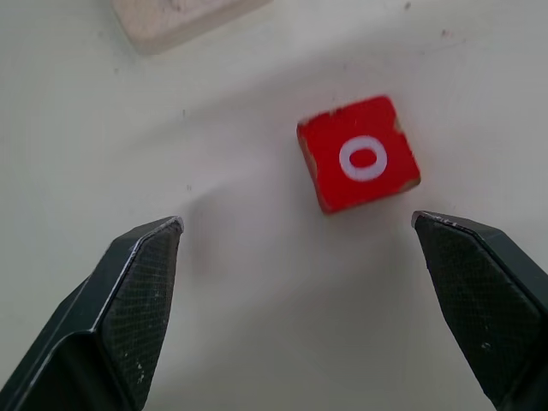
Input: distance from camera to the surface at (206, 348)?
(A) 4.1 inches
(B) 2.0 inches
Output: (A) 4.1 inches
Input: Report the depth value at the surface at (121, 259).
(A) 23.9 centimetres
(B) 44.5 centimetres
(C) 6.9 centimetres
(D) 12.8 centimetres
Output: (C) 6.9 centimetres
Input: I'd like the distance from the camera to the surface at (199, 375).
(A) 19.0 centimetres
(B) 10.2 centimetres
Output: (B) 10.2 centimetres
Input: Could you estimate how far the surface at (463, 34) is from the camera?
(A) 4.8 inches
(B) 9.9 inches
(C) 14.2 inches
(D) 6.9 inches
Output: (A) 4.8 inches
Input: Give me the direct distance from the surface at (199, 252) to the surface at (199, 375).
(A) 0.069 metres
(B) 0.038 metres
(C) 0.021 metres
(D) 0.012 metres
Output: (B) 0.038 metres
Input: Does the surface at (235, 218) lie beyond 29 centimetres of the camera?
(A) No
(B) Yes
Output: (A) No
